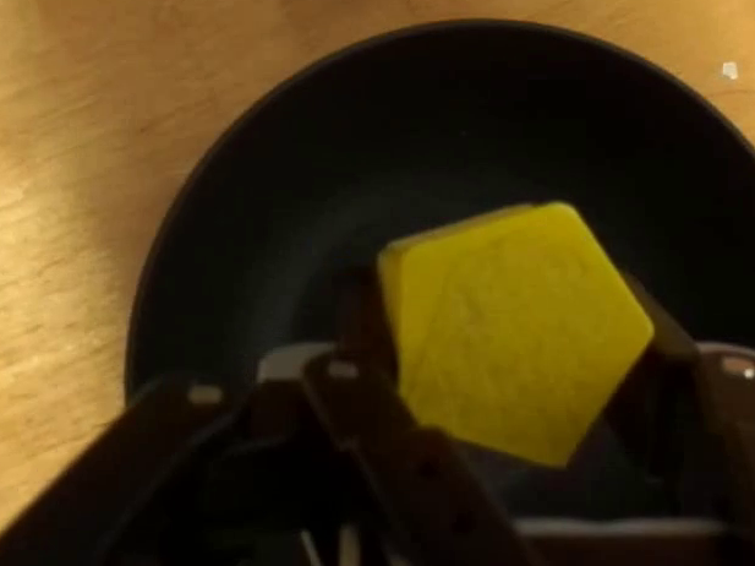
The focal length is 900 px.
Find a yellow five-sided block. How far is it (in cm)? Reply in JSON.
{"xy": [521, 332], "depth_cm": 14.3}
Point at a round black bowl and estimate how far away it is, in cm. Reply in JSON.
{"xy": [465, 98], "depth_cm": 23.5}
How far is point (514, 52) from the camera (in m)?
0.216
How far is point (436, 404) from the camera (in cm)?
14.1
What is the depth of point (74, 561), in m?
0.088
